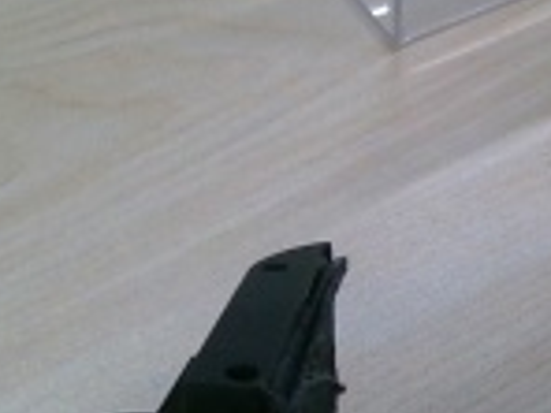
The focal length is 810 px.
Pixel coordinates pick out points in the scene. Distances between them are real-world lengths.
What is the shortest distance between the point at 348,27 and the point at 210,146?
45mm

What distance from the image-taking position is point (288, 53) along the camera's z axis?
0.186 meters

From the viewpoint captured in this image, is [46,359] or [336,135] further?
[336,135]

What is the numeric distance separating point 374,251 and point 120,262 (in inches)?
1.86

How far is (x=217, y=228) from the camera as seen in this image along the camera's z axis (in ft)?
0.527

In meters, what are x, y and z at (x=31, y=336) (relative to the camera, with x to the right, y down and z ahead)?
(-0.042, 0.023, 0.151)

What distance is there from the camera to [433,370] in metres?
0.139

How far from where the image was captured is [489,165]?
0.537 feet

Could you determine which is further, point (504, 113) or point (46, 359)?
point (504, 113)

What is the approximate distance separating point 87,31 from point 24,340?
0.250 feet

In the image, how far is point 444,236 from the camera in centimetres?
15.5

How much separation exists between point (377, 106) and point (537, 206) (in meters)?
0.041

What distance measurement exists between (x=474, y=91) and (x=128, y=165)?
0.074m

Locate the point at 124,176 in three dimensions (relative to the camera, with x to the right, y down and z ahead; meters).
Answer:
(-0.029, -0.006, 0.170)

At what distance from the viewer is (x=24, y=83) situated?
0.187 meters

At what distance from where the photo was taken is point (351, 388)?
0.455 ft

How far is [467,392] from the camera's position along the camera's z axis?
136mm

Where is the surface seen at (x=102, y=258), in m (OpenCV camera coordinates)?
(-0.031, 0.010, 0.159)

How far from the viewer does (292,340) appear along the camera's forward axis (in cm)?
8.3

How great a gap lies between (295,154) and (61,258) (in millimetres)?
49
